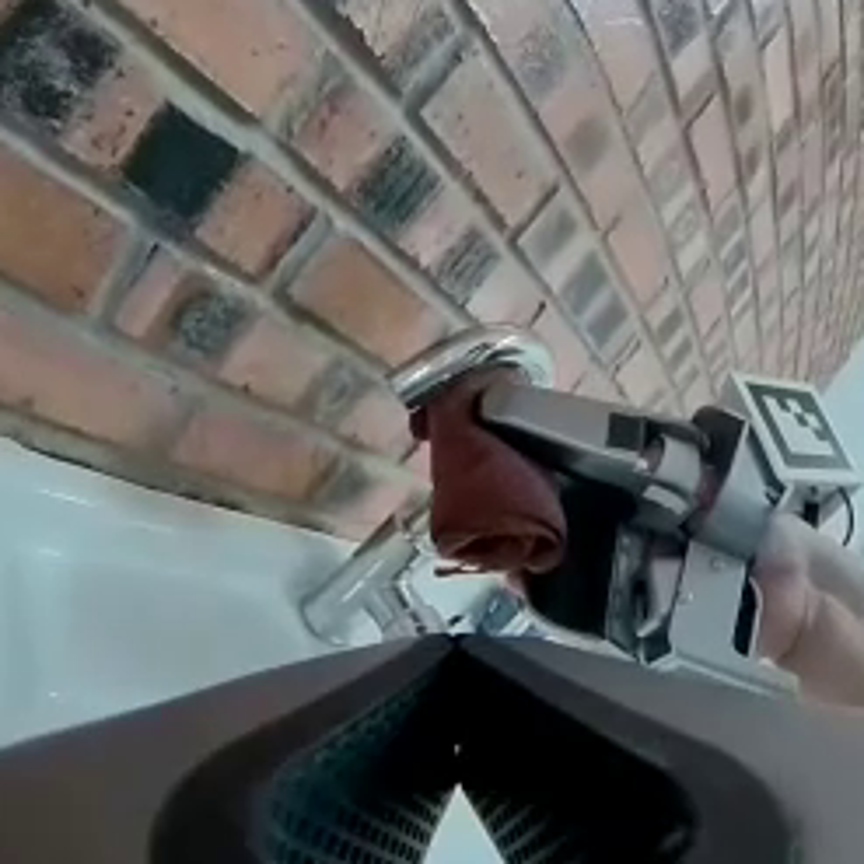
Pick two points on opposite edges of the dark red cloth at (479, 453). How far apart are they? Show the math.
Actual size ≈ 9.1 cm
Edges: (462, 381), (509, 571)
Size in the image = √((509 - 462)² + (571 - 381)²) = 196 px
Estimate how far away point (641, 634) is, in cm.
21.4
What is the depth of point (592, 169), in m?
0.36
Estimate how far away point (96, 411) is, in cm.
25.4
